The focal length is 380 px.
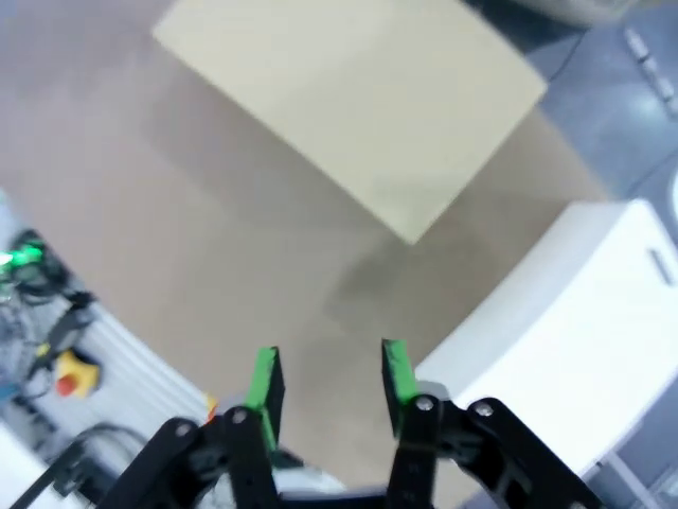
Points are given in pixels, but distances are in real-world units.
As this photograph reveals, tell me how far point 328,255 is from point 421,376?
7.57 inches

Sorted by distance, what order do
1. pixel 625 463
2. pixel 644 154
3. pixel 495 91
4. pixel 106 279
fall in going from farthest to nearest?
pixel 625 463
pixel 644 154
pixel 106 279
pixel 495 91

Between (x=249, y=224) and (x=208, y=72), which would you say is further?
(x=249, y=224)

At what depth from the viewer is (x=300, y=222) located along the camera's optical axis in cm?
45.7

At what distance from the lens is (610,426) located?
37.3cm

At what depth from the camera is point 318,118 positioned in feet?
1.037

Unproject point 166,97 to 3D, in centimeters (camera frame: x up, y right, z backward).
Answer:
(21.1, -22.1, -42.4)

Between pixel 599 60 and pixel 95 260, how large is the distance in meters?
1.784

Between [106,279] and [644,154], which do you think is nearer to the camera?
[106,279]

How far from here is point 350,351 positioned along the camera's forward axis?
493 millimetres

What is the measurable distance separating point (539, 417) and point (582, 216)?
0.239 m

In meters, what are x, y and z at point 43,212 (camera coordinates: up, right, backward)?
(0.076, -0.452, -0.459)

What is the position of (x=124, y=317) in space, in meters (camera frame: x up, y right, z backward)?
(-0.080, -0.311, -0.491)

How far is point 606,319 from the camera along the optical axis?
344 millimetres

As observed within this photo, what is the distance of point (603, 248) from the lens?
1.039 ft

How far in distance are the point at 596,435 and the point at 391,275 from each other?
348mm

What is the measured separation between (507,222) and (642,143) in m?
1.417

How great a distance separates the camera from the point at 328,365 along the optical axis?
19.60 inches

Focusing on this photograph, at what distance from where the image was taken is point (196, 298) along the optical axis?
0.481 m

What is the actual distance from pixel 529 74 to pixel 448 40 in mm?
83

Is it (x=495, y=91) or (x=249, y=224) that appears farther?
(x=249, y=224)

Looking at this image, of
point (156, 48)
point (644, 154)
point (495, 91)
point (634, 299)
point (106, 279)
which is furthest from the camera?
point (644, 154)

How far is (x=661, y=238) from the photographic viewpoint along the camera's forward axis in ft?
1.056
